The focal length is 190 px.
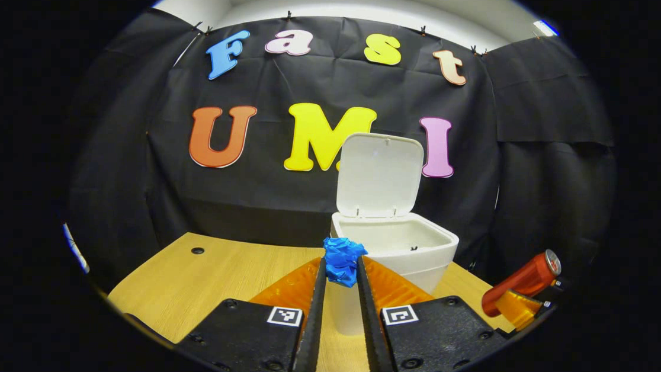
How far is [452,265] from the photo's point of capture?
1.798ft

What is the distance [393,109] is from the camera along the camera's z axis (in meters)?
0.681

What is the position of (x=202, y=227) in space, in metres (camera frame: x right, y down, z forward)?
(-0.520, 0.190, 0.623)

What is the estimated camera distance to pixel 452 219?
697 mm

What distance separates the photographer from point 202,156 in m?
0.603

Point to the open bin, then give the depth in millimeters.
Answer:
(395,241), 403 millimeters

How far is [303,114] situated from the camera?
0.640 metres

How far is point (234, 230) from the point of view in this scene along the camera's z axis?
639 mm

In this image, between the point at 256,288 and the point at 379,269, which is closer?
the point at 379,269

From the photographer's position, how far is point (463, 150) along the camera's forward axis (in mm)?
679

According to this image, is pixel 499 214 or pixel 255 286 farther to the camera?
pixel 499 214

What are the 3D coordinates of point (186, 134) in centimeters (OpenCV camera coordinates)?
(-59.1, -22.8, 58.3)

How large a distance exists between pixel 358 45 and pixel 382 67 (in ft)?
0.591

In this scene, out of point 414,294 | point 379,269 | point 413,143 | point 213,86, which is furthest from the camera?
point 213,86

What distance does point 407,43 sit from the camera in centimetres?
65.9

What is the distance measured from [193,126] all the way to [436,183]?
1033 mm

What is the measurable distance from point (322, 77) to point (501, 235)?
1.137 m

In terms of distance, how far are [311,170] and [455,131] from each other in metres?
0.663
